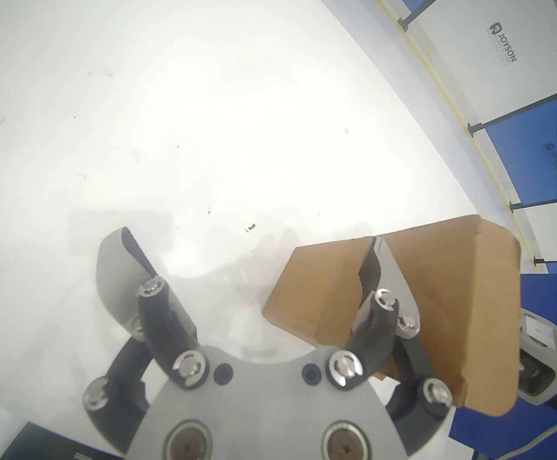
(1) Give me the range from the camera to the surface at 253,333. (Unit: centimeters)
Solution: 19.6 centimeters
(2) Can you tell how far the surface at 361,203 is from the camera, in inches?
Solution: 11.5 inches
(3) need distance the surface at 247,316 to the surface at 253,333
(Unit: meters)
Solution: 0.017 meters
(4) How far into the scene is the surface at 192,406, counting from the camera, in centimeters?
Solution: 5.0 centimeters
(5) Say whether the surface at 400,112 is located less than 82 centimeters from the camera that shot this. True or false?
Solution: true
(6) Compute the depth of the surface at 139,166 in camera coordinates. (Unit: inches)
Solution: 6.7 inches
